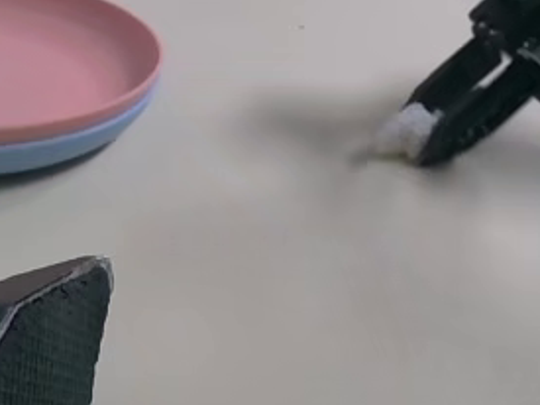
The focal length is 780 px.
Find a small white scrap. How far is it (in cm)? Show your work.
Pixel: (403, 136)
Opposite edges: (391, 157), (418, 105)
Apparent span = √((418 - 391)² + (157 - 105)²) = 59 px
Actual span ≈ 3.1 cm
Depth = focal length × actual span / apparent span = 780 × 3.1 / 59 = 41.0 cm
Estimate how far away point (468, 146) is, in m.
0.404
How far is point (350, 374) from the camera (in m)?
0.268
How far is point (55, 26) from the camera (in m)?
0.443
